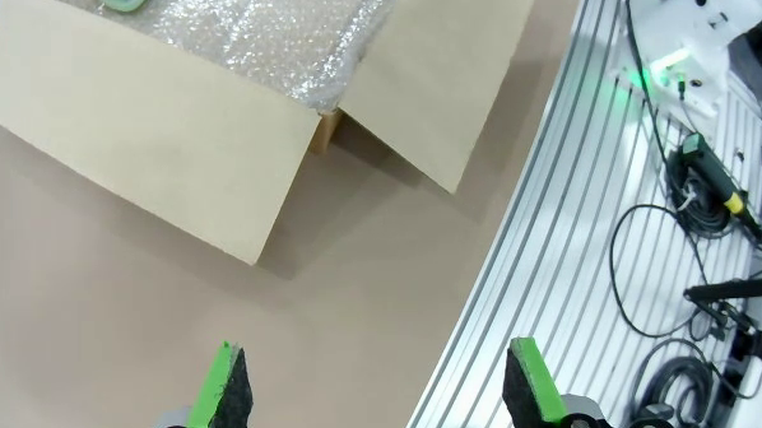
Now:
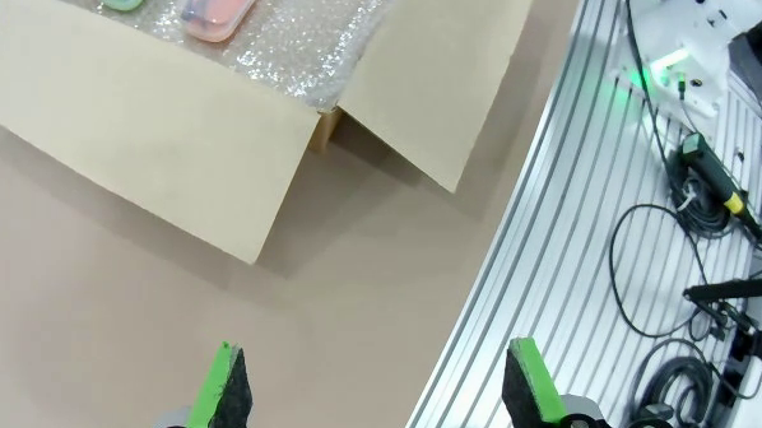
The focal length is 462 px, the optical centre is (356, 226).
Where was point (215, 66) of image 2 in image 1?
[216, 68]
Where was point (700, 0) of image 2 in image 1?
[700, 2]
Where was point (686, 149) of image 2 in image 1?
[686, 149]
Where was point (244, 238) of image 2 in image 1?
[244, 239]
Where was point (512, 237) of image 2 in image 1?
[513, 238]
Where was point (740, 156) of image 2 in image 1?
[740, 156]
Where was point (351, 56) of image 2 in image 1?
[351, 57]
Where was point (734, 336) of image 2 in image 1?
[734, 336]
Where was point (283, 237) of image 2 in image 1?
[284, 238]
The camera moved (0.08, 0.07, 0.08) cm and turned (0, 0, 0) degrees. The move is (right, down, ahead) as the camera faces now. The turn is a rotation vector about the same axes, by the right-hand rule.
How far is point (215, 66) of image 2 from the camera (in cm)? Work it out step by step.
In image 1: (216, 68)
Lens distortion: too large to triangulate
Depth ≈ 30.2 cm
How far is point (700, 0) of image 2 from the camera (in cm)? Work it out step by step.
In image 1: (700, 2)
Lens distortion: too large to triangulate
Depth ≈ 49.2 cm
